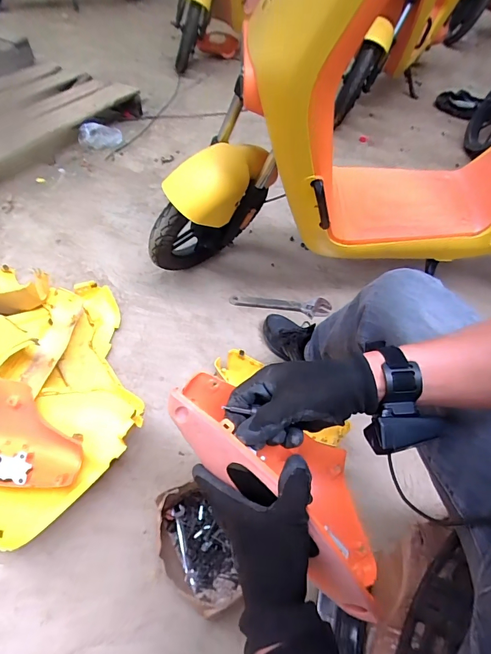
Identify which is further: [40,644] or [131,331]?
[131,331]

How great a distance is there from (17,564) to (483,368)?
0.830 meters

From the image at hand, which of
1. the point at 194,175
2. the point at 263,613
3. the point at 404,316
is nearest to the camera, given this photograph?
the point at 263,613

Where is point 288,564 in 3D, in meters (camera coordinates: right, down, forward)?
(0.035, 0.194, 0.293)

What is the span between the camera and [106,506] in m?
0.733

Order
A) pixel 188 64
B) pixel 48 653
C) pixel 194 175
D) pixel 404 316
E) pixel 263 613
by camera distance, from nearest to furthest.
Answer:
pixel 263 613 → pixel 404 316 → pixel 48 653 → pixel 194 175 → pixel 188 64

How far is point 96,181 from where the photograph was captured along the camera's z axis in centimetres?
146.6

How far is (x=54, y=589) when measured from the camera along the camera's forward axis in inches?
25.29

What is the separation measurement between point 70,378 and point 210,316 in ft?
1.339

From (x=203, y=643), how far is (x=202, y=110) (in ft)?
7.397

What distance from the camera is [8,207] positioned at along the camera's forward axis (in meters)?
1.342

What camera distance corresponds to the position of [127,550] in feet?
2.243

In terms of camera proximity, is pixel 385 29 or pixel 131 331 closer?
pixel 131 331

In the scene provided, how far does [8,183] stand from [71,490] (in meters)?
1.300

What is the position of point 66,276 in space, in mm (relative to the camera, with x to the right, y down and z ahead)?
(-569, -160, 1138)

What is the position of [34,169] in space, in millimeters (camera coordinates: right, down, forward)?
(-861, -642, 1459)

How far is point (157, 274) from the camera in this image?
3.716 feet

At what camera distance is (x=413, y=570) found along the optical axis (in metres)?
0.530

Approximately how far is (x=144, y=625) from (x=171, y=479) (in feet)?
0.787

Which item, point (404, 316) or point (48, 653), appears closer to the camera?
point (404, 316)

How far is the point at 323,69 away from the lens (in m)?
0.545

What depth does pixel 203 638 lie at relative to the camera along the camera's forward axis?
0.618 metres

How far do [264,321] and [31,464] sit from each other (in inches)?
24.62
